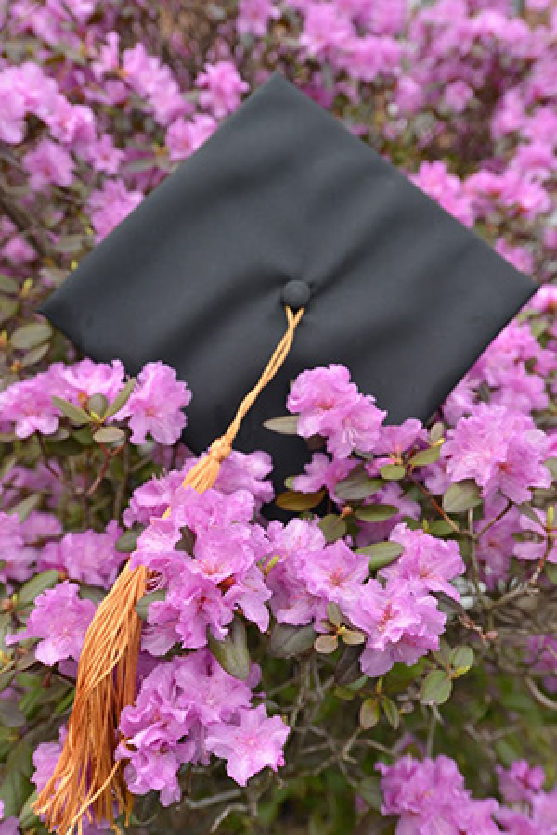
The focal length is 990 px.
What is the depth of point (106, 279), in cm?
71.0
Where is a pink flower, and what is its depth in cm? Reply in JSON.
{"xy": [498, 453], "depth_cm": 60.1}
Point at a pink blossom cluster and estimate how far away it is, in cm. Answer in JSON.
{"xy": [361, 594], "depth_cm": 56.9}
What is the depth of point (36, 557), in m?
0.723
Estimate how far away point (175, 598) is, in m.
0.531
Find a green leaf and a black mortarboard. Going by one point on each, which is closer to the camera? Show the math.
Green leaf: at (233, 650), depth ≈ 53.8 cm
Black mortarboard: at (288, 253), depth ≈ 71.4 cm
Compare the depths: 53.8 < 71.4
Closer to the camera: green leaf
